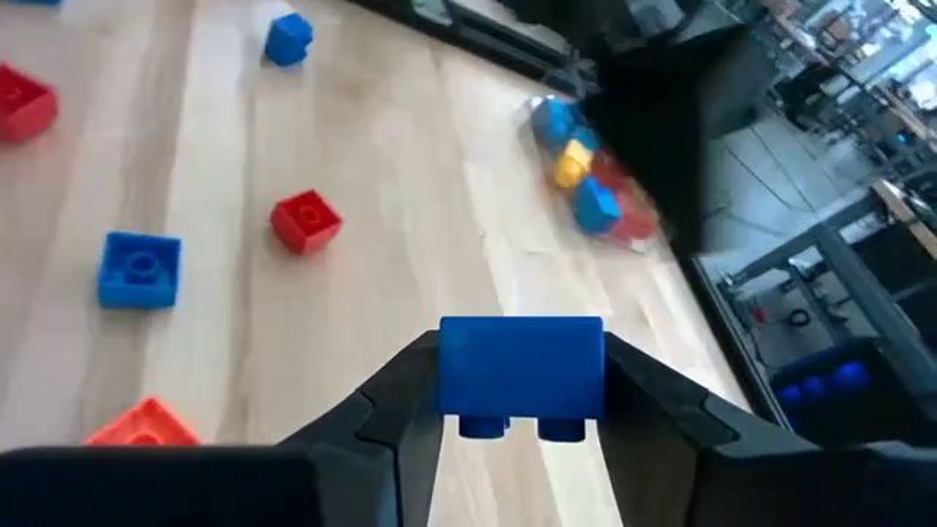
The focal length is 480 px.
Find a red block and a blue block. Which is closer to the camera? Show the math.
Red block: pixel (303, 218), depth ≈ 30.3 cm
Blue block: pixel (138, 275), depth ≈ 23.2 cm
Comparison: 23.2 < 30.3
Closer: blue block
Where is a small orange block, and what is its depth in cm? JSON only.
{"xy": [148, 426], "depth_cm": 20.1}
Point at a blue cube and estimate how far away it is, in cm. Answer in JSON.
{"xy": [290, 30], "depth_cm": 38.6}
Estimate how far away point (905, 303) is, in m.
2.325
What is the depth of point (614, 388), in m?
0.086
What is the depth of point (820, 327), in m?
2.597
